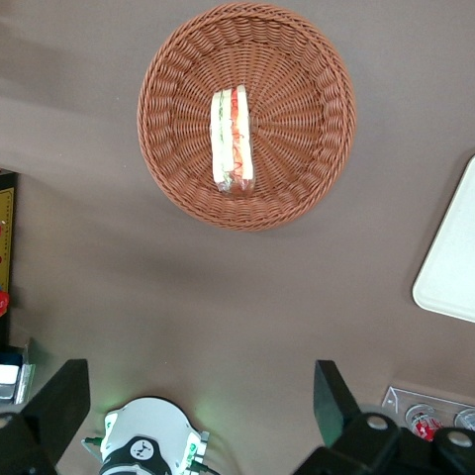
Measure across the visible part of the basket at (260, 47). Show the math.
Real size ≈ 29.1 cm
Edges: (138, 116), (354, 116)
Apparent size = 354 - 138 = 216 px
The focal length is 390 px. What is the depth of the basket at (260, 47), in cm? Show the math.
Distance = focal length · real size / apparent size = 390 · 29.1 / 216 = 52.5 cm
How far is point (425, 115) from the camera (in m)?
0.545
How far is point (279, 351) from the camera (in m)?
0.677
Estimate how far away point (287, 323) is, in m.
0.659
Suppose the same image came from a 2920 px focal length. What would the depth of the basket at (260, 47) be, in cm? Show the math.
Distance = focal length · real size / apparent size = 2920 · 29.1 / 216 = 393.4 cm
